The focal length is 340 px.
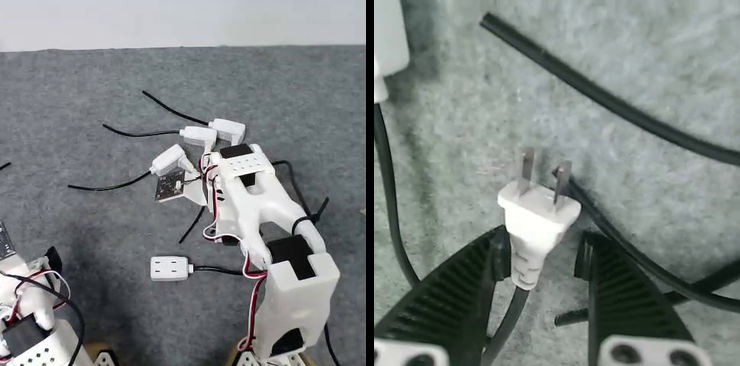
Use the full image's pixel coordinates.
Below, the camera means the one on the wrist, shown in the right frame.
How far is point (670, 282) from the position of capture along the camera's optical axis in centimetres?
11.7

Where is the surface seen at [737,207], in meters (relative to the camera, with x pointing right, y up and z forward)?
(0.054, -0.007, 0.106)

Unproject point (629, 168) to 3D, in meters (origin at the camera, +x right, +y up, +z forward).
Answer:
(0.022, 0.004, 0.106)

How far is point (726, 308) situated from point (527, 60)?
0.328ft

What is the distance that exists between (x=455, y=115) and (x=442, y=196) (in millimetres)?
33

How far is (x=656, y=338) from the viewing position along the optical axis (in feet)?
0.256

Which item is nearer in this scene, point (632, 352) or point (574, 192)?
point (632, 352)

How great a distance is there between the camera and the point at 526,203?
0.107 m

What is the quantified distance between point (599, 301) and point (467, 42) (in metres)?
0.079

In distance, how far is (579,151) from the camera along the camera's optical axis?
10.6 cm

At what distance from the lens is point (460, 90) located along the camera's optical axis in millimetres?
103

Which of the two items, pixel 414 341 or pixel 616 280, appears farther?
pixel 616 280

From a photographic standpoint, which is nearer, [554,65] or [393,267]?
[554,65]

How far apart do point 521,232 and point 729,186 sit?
0.209 ft

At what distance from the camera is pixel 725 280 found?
115 mm

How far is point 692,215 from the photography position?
0.360ft

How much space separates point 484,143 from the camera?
0.111m
